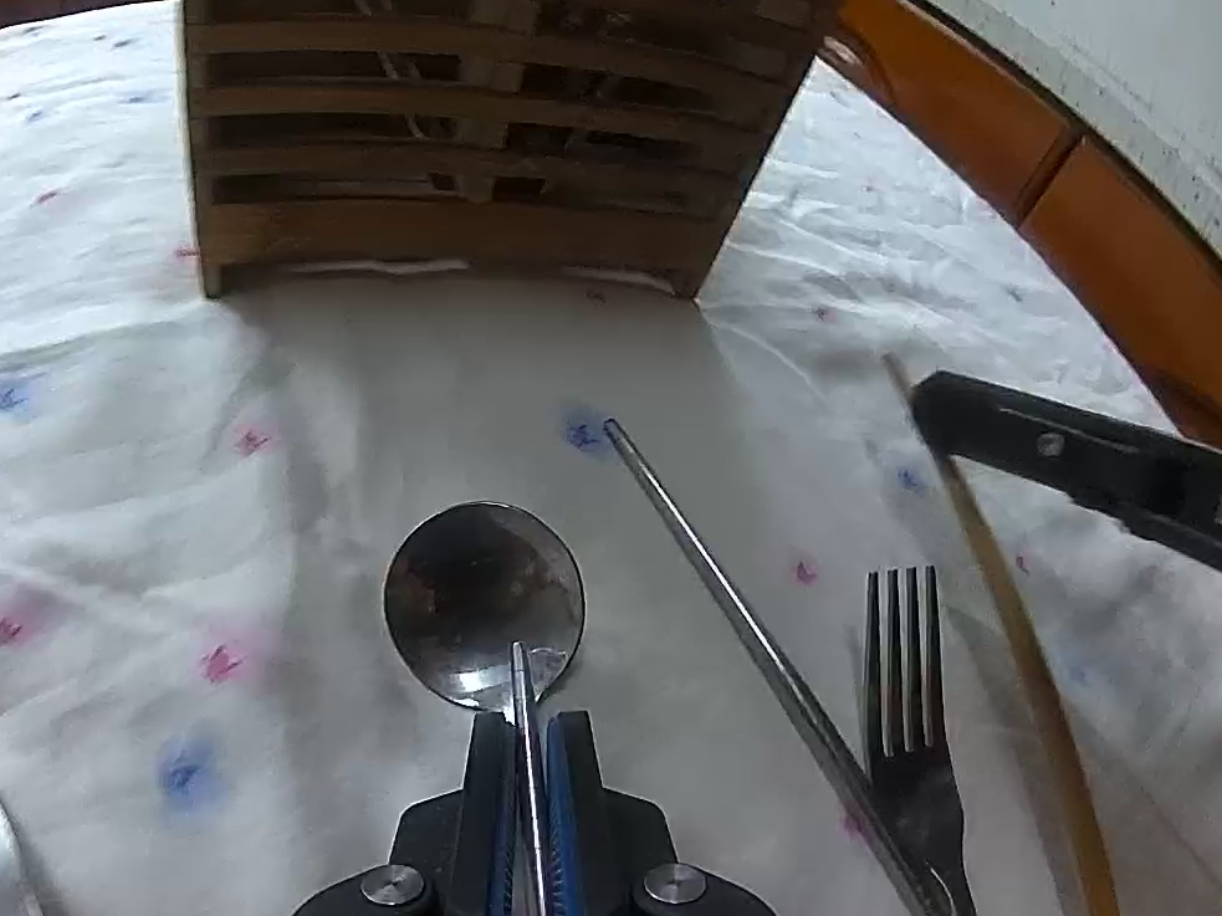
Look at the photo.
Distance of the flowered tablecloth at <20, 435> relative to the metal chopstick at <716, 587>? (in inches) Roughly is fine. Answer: 6 in.
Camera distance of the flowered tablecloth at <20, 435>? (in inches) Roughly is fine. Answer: 5 in.
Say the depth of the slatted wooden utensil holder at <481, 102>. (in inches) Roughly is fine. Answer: 6 in.
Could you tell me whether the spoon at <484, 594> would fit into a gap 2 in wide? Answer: Yes.
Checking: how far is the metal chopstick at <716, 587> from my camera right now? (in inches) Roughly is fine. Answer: 6 in.
